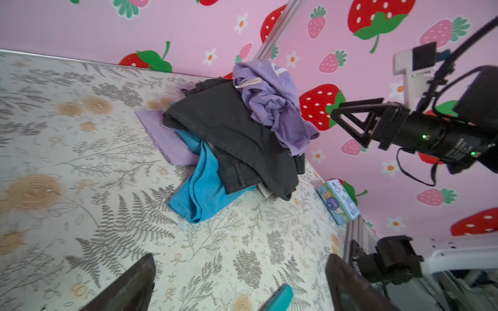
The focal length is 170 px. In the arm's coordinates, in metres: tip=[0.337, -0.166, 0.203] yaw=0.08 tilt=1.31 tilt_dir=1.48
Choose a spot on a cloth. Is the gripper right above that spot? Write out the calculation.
Cloth: at (263, 82)
Going straight down, the gripper lands: below the image
Gap right in the image: about 0.066 m
Gap up in the image: about 0.343 m
Image right, in the arm's axes = (cos(yaw), sin(yaw)) = (cos(0.08), sin(0.08)) = (0.997, 0.080)
Image up, in the arm's axes = (-sin(yaw), cos(yaw)) = (-0.080, 0.997)
Move = gap right * image right + gap up * image up = 0.066 * (0.997, 0.080) + 0.343 * (-0.080, 0.997) = (0.038, 0.347) m
Target = tip + move = (0.337, -0.166) + (0.038, 0.347) = (0.375, 0.181) m
Distance to move = sqrt(0.038^2 + 0.347^2) = 0.349 m
Lined up (within 0.02 m)? 0.349 >= 0.02, so no
